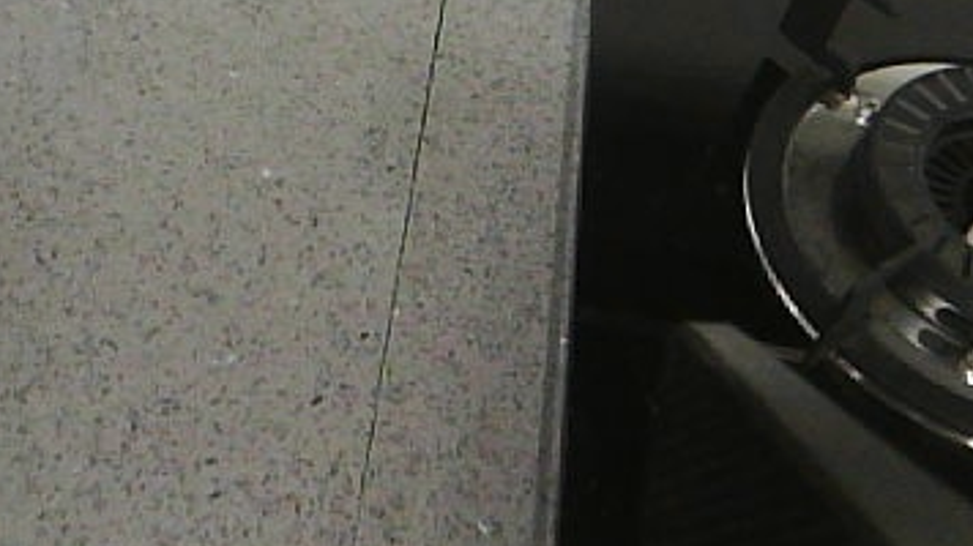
Relative to my fingers, the round gas burner seen at 968,230 is on my right.
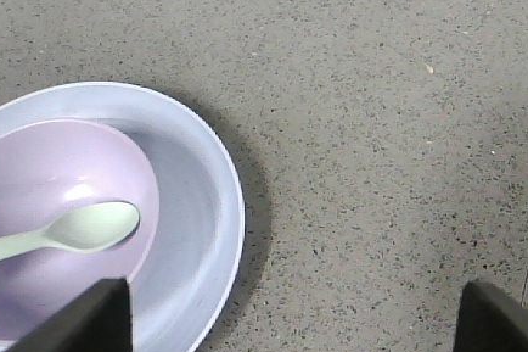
Relative to my fingers, the lavender bowl seen at 45,168 is on my left.
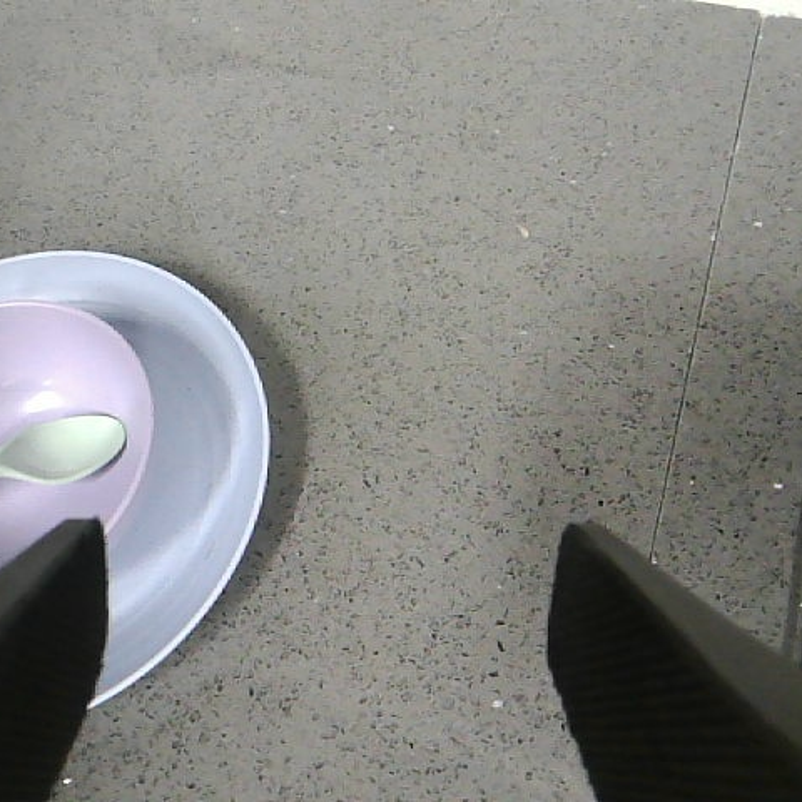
Relative to my fingers, the lavender bowl seen at 4,368 is on my left.
